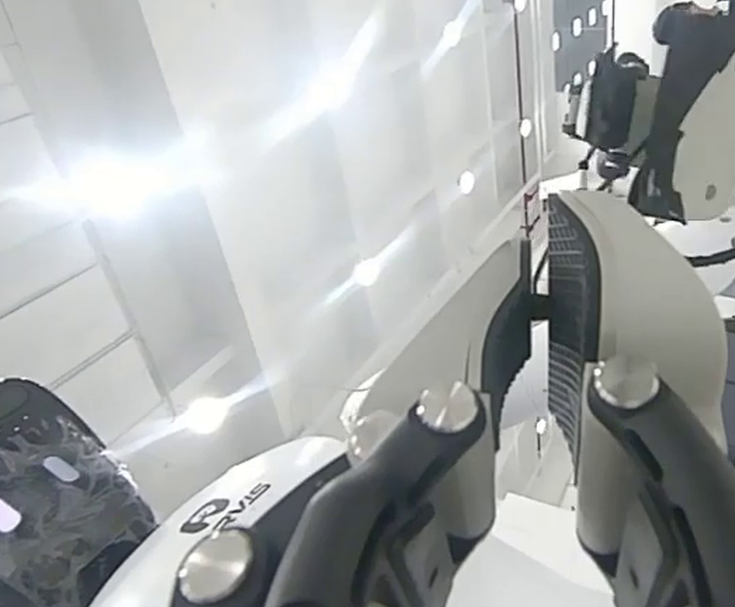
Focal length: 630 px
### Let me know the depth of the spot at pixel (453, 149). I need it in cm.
It's about 686.1 centimetres away.

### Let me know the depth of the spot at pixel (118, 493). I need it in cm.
It's about 68.2 centimetres away.

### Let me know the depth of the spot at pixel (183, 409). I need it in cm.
It's about 566.3 centimetres away.

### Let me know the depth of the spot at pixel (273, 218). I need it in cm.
It's about 571.0 centimetres away.

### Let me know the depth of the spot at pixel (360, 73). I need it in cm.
It's about 588.9 centimetres away.

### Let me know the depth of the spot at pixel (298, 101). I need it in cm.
It's about 559.9 centimetres away.

